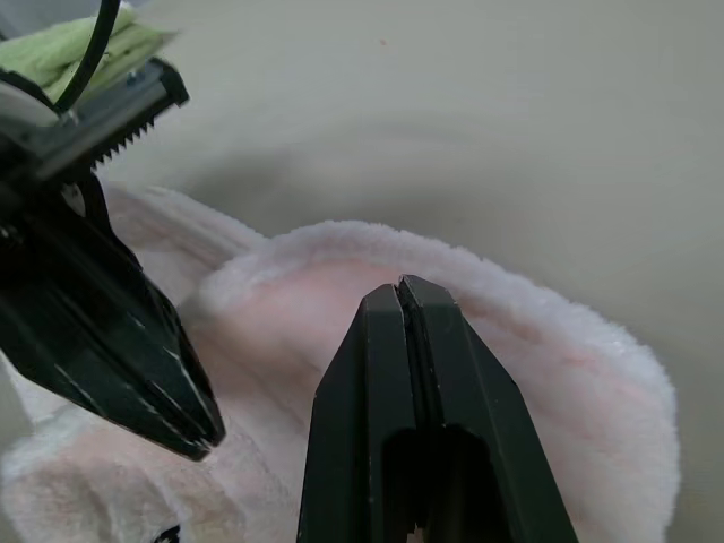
Depth to the point at column 156, row 293, please. (in cm) Digits only.
9.8

nearer the camera? the point at column 218, row 318 or the point at column 143, row 57
point at column 218, row 318

The point at column 218, row 318 and the point at column 108, row 363: distance? (in cm) Digits only.
2.7

Estimate the real-world distance between the point at column 430, row 335 and the point at column 55, row 363. (in cm) Digits only.
7.8

Give me the direct distance from the point at column 156, row 293 to the point at column 143, row 57. (in cm) Digits only.
48.1

